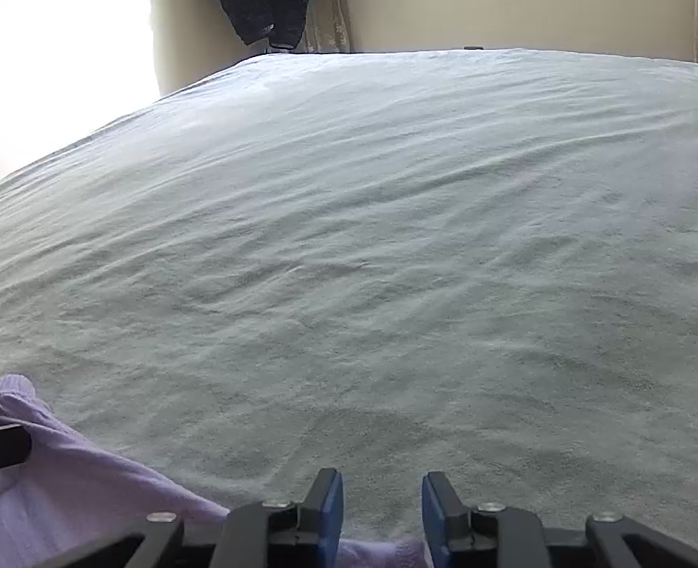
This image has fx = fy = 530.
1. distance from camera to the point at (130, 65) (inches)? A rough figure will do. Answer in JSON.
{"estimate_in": 72}
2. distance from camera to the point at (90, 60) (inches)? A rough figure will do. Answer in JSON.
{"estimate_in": 65}
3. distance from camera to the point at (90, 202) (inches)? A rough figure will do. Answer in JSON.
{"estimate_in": 24}
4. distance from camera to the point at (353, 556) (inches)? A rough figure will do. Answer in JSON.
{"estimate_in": 6}
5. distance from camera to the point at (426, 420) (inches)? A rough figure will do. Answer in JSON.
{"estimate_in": 8}
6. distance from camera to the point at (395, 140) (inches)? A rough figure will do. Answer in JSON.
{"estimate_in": 22}
